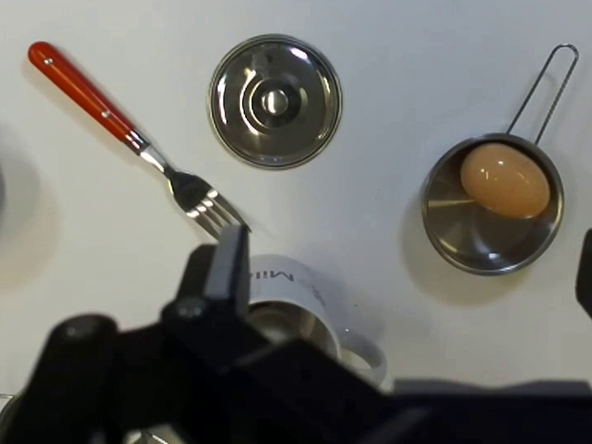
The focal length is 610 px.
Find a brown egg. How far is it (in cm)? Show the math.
Position in the image: (506, 181)
Edges: (467, 156), (546, 208)
Size in the image = √((546 - 467)² + (208 - 156)²) = 95 px
Actual size ≈ 6.2 cm
Depth = focal length · actual size / size in the image = 610 · 6.2 / 95 = 39.8 cm
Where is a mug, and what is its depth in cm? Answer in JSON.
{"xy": [282, 282], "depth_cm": 37.1}
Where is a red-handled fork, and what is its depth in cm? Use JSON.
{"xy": [78, 91], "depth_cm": 40.7}
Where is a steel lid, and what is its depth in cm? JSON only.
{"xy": [274, 101], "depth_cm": 41.7}
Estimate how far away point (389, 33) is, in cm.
41.8
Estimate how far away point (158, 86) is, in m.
0.416
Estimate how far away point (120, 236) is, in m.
0.428
